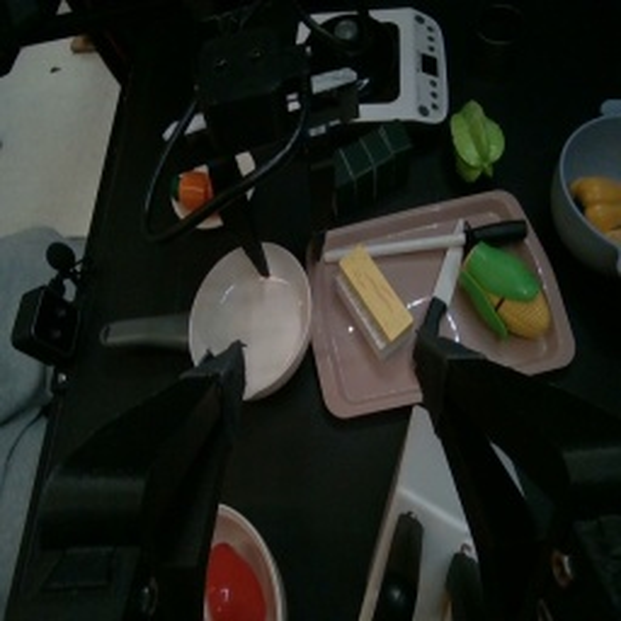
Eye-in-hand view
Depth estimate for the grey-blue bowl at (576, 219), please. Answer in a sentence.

The depth of the grey-blue bowl at (576, 219) is 33 cm.

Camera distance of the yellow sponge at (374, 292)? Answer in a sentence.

From the lens, the yellow sponge at (374, 292) is about 34 cm away.

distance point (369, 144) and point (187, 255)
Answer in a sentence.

The 3D distance between point (369, 144) and point (187, 255) comes to 22 cm.

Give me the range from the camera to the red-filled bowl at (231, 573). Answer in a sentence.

The z-distance from the camera to the red-filled bowl at (231, 573) is 27 cm.

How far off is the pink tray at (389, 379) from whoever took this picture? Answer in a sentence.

By my estimate, the pink tray at (389, 379) is 34 cm from the camera.

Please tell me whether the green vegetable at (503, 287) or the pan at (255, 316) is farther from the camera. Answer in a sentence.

Comparing how far the green vegetable at (503, 287) and the pan at (255, 316) are from the camera, the farther is the pan.

